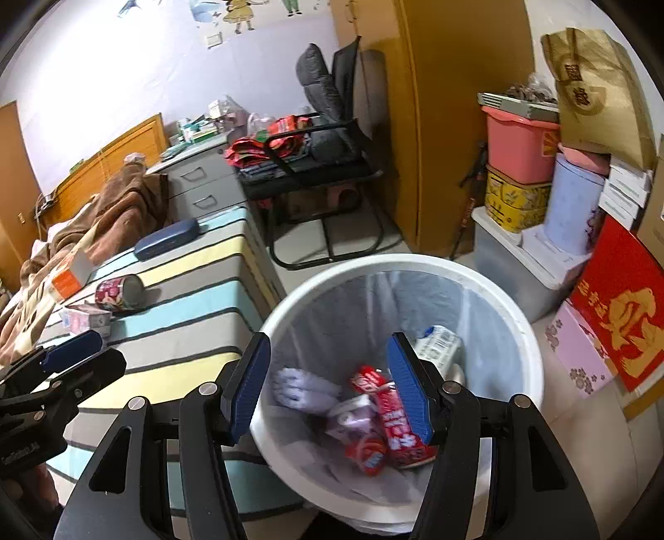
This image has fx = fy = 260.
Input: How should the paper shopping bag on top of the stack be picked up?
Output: Gently, by its handles
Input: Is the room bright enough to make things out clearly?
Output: Yes, it's evenly and brightly lit
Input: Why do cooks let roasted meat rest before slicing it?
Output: Resting helps the meat keep more of its juices when it is cut.
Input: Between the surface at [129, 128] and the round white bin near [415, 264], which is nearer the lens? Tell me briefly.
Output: The nearer one is the round white bin near [415, 264].
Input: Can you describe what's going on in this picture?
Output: Black gripper jaws with blue pads reach over a lined white bin holding some trash, in a bedroom with a striped bed, a black chair and stacked boxes.
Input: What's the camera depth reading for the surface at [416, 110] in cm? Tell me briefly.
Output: It's roughly 57.5cm from the lens.
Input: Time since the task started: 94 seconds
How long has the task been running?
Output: 94 seconds
